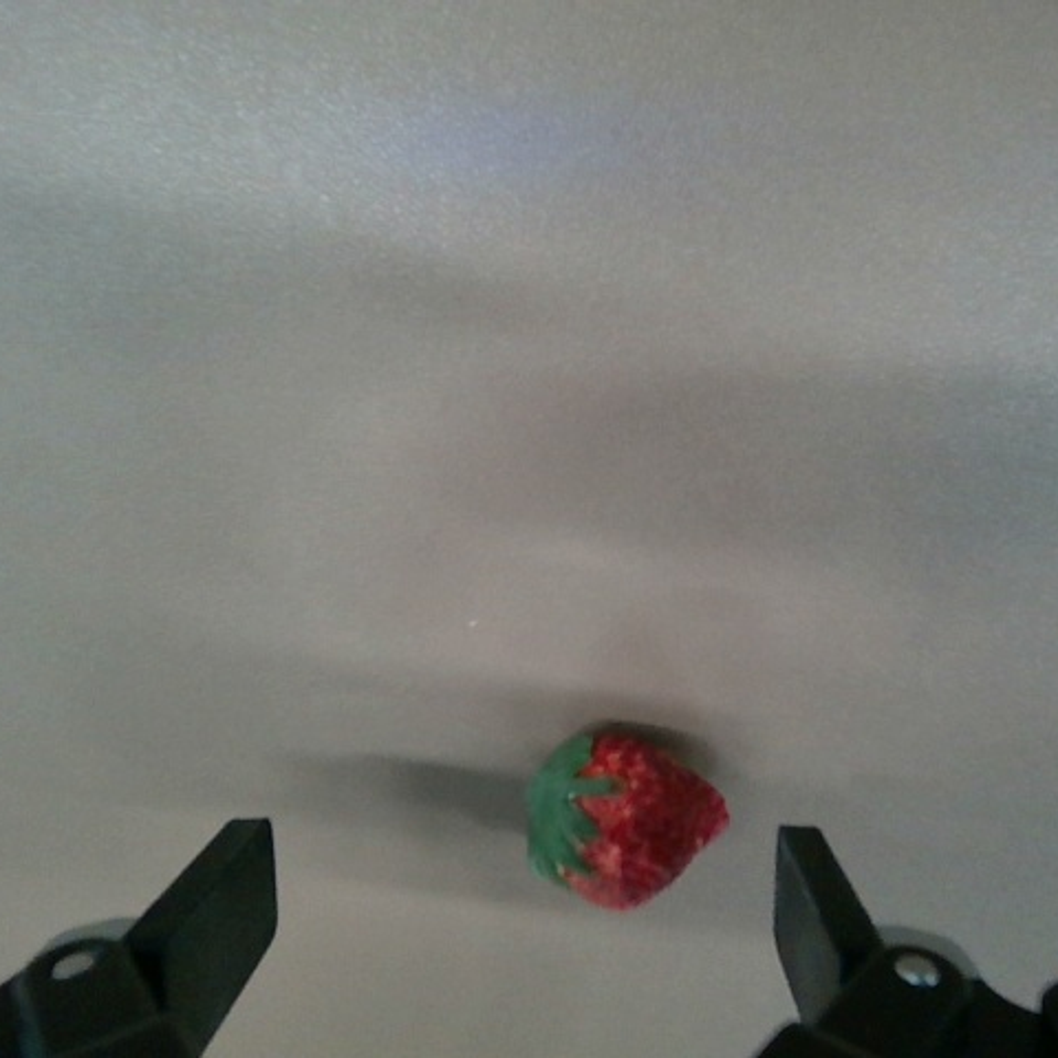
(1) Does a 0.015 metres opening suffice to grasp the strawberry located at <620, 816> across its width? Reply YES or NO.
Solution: NO
